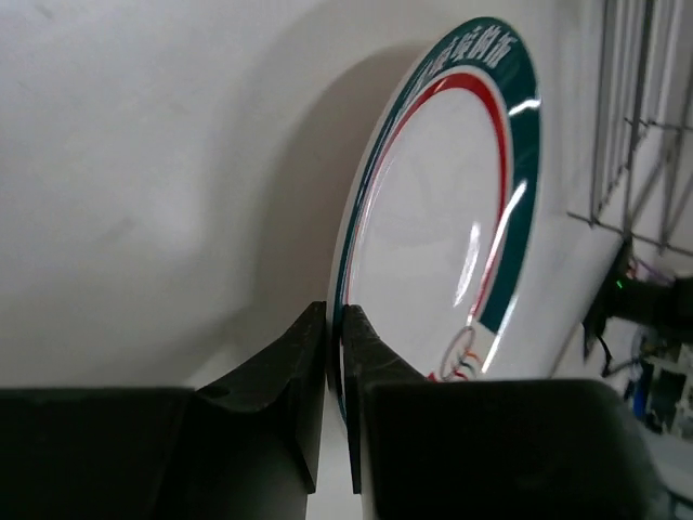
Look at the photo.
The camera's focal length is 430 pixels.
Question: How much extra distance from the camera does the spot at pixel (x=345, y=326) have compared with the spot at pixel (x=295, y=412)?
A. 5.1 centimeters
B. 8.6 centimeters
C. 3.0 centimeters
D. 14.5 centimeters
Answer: A

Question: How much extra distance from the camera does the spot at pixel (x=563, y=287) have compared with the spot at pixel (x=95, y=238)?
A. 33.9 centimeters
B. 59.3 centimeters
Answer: A

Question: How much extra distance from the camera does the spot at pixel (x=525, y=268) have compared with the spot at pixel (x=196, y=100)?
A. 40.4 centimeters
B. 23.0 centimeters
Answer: B

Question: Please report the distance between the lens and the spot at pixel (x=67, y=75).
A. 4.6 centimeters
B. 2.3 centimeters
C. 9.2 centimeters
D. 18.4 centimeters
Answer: C

